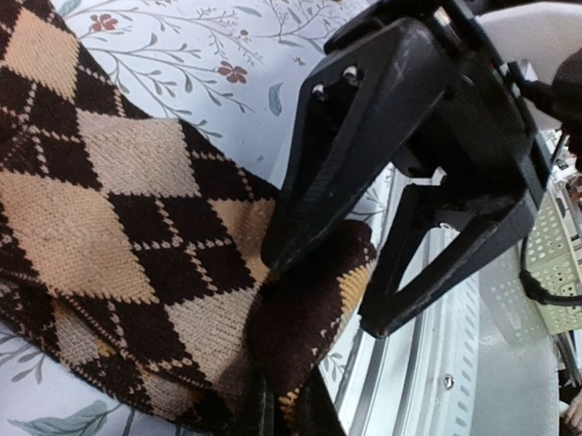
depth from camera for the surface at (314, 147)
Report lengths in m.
Approx. 0.112 m
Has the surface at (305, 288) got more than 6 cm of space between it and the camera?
Yes
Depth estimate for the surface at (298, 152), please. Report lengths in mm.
Approx. 109 mm
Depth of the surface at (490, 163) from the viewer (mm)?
Approx. 100 mm
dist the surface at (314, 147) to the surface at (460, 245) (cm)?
Approx. 6.2 cm
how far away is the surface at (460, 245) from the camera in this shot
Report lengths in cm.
Approx. 10.2 cm
